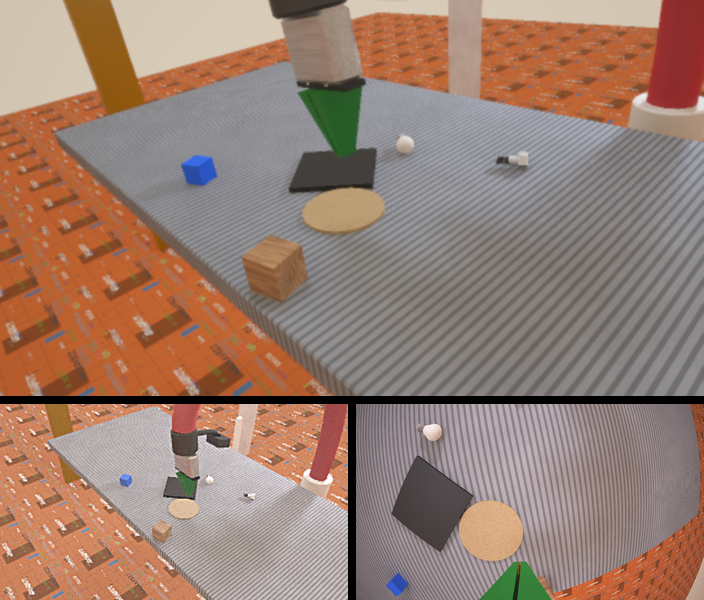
> Okay, the coaster at (491, 530) versus the bulb at (430, 431): which one's closer to the camera?
The bulb
> Is the tile at (430, 503) in excess of 0.08 m from the lens?
Yes
> I want to know how far the point at (453, 523) is from the camera. (Unit: meters)
0.193 m
> Not the pixel distance, the real one: how far is the block at (397, 584) from the tile at (430, 503) (meters)?
0.174 m
